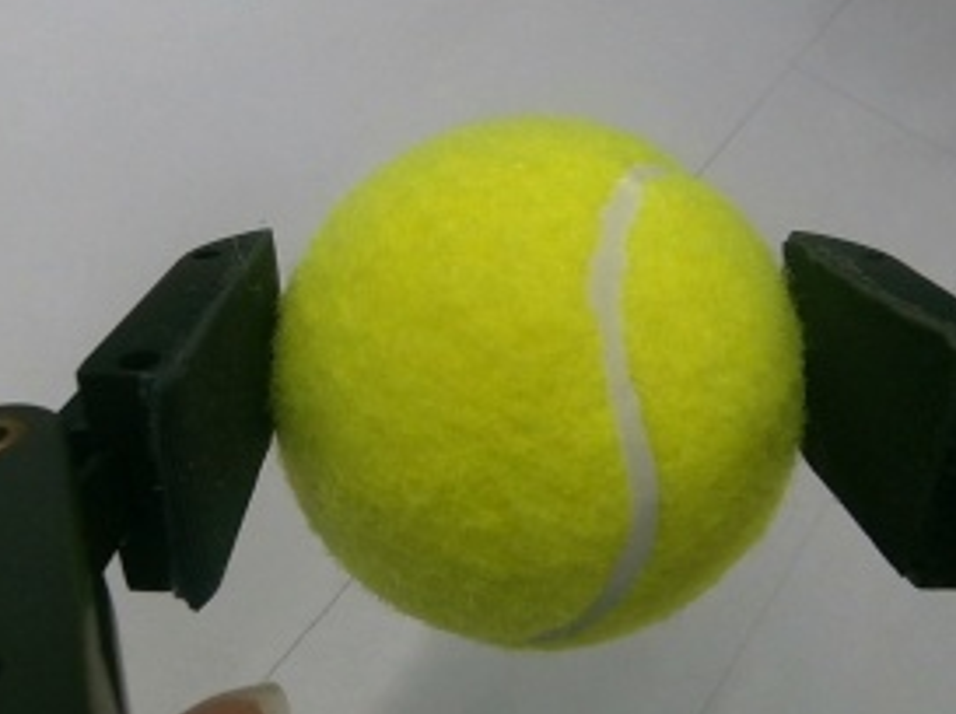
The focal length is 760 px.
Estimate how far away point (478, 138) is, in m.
0.096
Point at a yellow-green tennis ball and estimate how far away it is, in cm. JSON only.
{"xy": [537, 393], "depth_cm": 8.2}
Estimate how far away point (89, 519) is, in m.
0.075
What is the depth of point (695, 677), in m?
0.196
